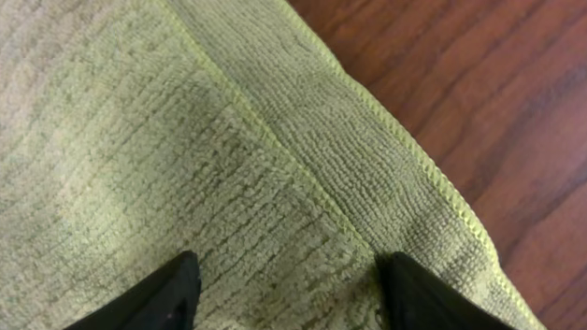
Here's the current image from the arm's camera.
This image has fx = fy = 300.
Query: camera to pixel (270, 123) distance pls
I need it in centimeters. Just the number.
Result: 9.0
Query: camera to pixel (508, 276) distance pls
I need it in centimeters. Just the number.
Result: 9.8
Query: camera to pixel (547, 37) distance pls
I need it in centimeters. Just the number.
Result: 10.4
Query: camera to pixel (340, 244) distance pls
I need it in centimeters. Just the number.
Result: 8.7
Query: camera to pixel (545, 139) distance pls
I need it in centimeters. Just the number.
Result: 10.1
